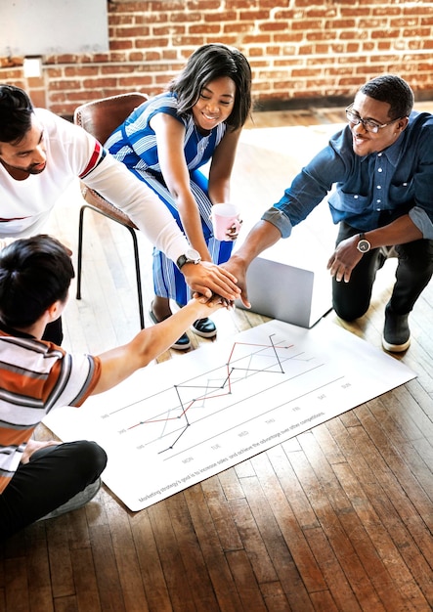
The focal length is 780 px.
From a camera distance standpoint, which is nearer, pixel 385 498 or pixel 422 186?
pixel 385 498

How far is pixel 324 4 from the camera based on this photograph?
504 centimetres

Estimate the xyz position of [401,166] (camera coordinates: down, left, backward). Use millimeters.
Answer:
(-481, -638, -2676)

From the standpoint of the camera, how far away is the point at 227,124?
9.23 feet

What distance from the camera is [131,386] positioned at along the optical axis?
2.59 m

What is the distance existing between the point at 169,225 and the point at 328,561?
1081 mm

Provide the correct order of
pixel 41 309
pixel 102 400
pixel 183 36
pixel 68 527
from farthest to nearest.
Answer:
pixel 183 36
pixel 102 400
pixel 68 527
pixel 41 309

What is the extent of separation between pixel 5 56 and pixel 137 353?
3.31 meters

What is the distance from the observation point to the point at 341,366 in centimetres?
272

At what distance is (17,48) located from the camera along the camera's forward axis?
4590 mm

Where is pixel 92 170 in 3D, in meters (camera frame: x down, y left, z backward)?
(-0.41, 0.38, -2.36)

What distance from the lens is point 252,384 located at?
2625mm

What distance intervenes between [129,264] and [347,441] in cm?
139

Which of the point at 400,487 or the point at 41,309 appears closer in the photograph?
the point at 41,309

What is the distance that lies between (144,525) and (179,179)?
45.2 inches

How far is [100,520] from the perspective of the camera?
2.12m

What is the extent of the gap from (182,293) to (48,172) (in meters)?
0.77

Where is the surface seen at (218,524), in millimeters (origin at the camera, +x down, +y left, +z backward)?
(598, -5, -2121)

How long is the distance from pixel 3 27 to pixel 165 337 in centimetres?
322

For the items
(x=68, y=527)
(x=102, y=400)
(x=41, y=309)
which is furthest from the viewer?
(x=102, y=400)

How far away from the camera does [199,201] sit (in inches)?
112

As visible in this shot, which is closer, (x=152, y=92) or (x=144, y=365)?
(x=144, y=365)

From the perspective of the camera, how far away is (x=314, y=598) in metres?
1.91
